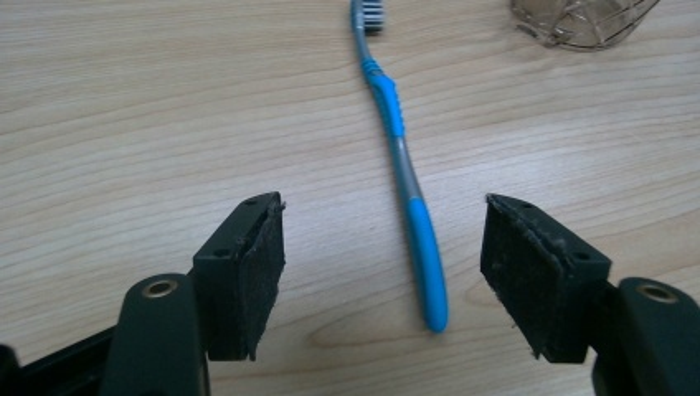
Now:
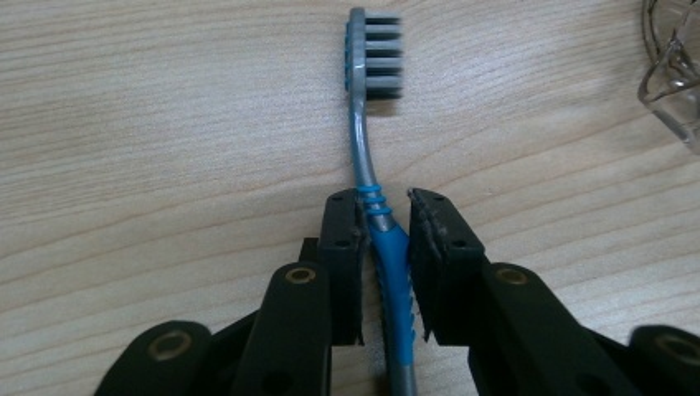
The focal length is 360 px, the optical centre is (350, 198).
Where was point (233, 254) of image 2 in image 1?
[274, 105]
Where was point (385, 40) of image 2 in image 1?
[366, 8]
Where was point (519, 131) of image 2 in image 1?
[448, 52]
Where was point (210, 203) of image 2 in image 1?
[262, 81]
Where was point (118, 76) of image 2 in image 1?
[213, 27]
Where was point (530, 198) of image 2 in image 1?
[459, 82]
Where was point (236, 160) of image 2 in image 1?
[279, 63]
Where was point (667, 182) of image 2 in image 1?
[543, 76]
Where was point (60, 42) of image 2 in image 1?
[184, 14]
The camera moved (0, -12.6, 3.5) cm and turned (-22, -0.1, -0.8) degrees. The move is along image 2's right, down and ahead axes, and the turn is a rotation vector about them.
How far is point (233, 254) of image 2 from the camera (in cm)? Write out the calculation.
Same point in image 1: (274, 105)
Lens distortion: small
Without the rotation = (274, 105) rotated by (22, 0.1, 0.8) degrees = (262, -70)
Shift in y = -70 - 254 = -324 px
Pixels from centre = -70 - 198 = -268 px
Depth = (focal length × move down - pixels from centre × move ahead) / shift = (360 × (-12.6) - (-268) × 3.5) / (-324) = (-4536 - (-938)) / (-324) = -3598 / (-324) = 11.1 cm
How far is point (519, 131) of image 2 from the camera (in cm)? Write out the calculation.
Same point in image 1: (448, 52)
Lens distortion: small
Without the rotation = (448, 52) rotated by (22, 0.1, 0.8) degrees = (481, -149)
Shift in y = -149 - 131 = -280 px
Pixels from centre = -149 - 198 = -347 px
Depth = (focal length × move down - pixels from centre × move ahead) / shift = (360 × (-12.6) - (-347) × 3.5) / (-280) = (-4536 - (-1214.5)) / (-280) = -3321.5 / (-280) = 11.9 cm
